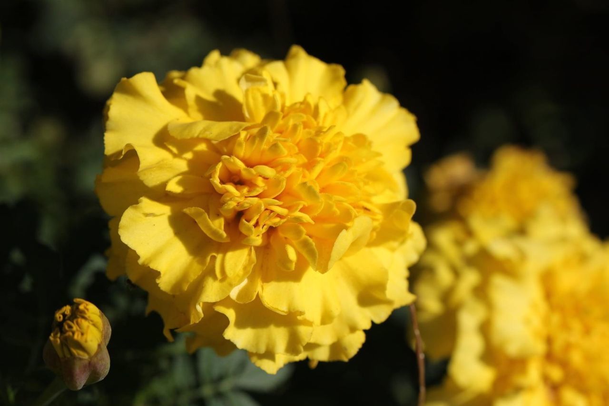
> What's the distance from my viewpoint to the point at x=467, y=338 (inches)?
8.6 inches
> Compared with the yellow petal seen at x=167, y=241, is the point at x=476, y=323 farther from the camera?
yes
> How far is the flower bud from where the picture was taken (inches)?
5.9 inches
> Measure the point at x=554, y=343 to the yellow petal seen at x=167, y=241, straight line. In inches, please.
4.1 inches
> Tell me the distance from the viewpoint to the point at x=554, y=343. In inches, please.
8.7 inches
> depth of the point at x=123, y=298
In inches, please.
7.8 inches
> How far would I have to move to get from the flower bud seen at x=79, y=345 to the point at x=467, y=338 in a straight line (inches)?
3.9 inches
